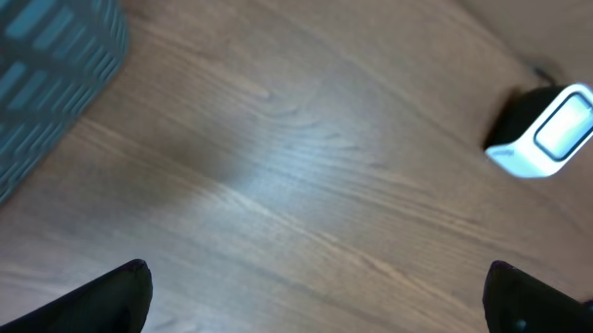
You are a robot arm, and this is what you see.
How should I move, left or right, to get my gripper in line with the basket located at (49, 57)? left
From what the wrist cam shows, up or down to be dead-on the basket located at (49, 57)? up
Looking at this photo, what's the depth of the basket located at (49, 57)? 17.8cm
